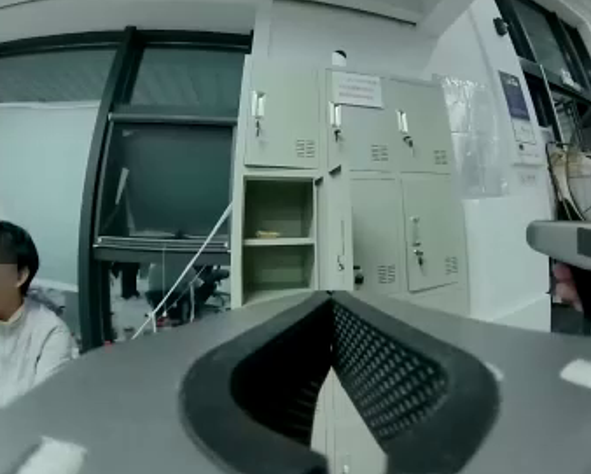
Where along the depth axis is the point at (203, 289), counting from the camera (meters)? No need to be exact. The depth is 1.61 m.
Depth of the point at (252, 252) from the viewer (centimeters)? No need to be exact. Roughly 125 cm.
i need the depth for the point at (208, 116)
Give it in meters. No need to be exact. The camera is 1.50 m from the point at (208, 116).
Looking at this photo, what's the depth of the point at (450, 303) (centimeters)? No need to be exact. Estimated at 96 cm.
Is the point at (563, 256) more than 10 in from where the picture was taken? no
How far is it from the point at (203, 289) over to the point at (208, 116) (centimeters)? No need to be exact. roughly 105 cm
